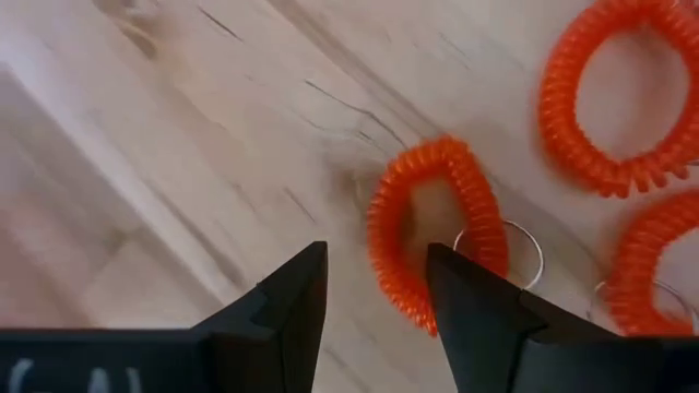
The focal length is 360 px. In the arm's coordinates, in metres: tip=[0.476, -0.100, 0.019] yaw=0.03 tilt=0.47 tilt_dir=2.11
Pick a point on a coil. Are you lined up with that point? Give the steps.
Coil: pixel (668, 219)
Spot straight below the gripper: (385, 261)
Gap right in the image ≈ 0.078 m
Gap up in the image ≈ 0.013 m
Image right, in the arm's axes = (cos(yaw), sin(yaw)) = (cos(0.03), sin(0.03)) = (1.000, 0.030)
Image up, in the arm's axes = (-sin(yaw), cos(yaw)) = (-0.030, 1.000)
Move = gap right * image right + gap up * image up = 0.078 * (1.000, 0.030) + 0.013 * (-0.030, 1.000) = (0.078, 0.015) m
Goal = tip + move = (0.476, -0.100) + (0.078, 0.015) = (0.554, -0.085) m
Distance to move = sqrt(0.078^2 + 0.015^2) = 0.079 m
Lined up (within 0.02 m)? 0.079 >= 0.02, so no
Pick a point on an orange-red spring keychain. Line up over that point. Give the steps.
Orange-red spring keychain: pixel (607, 175)
Spot straight below the gripper: (385, 261)
Gap right in the image ≈ 0.063 m
Gap up in the image ≈ 0.025 m
Image right, in the arm's axes = (cos(yaw), sin(yaw)) = (cos(0.03), sin(0.03)) = (1.000, 0.030)
Image up, in the arm's axes = (-sin(yaw), cos(yaw)) = (-0.030, 1.000)
Move = gap right * image right + gap up * image up = 0.063 * (1.000, 0.030) + 0.025 * (-0.030, 1.000) = (0.062, 0.027) m
Goal = tip + move = (0.476, -0.100) + (0.062, 0.027) = (0.538, -0.073) m
Distance to move = sqrt(0.062^2 + 0.027^2) = 0.068 m
Lined up before the move (within 0.02 m)? 0.068 >= 0.02, so no
